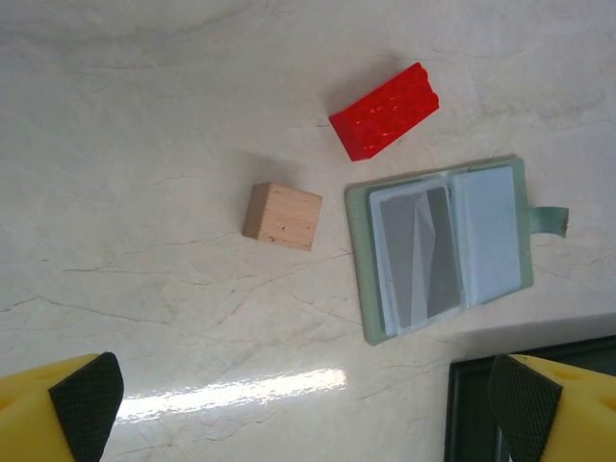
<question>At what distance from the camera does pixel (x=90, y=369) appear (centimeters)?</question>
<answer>About 8.1 centimeters.</answer>
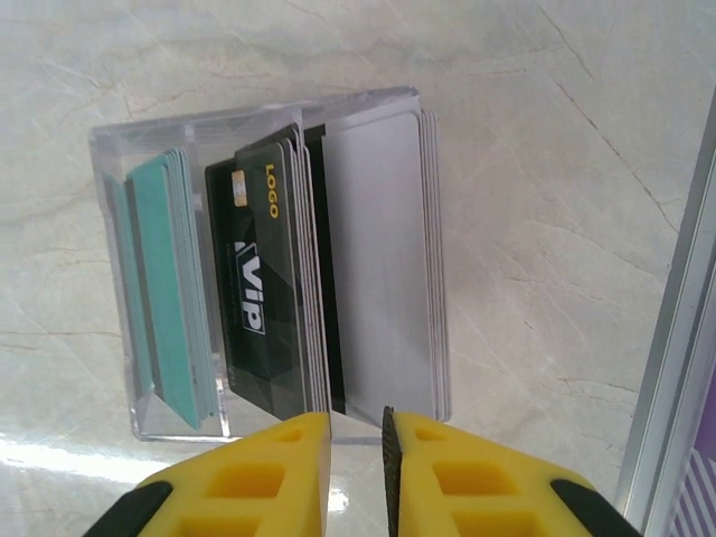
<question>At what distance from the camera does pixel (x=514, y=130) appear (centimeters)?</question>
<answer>About 18.0 centimeters.</answer>
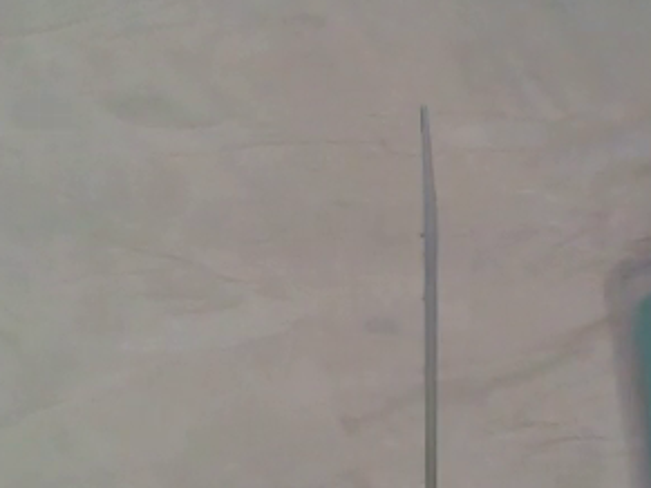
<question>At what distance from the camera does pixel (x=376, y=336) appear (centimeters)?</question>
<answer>About 28.6 centimeters.</answer>
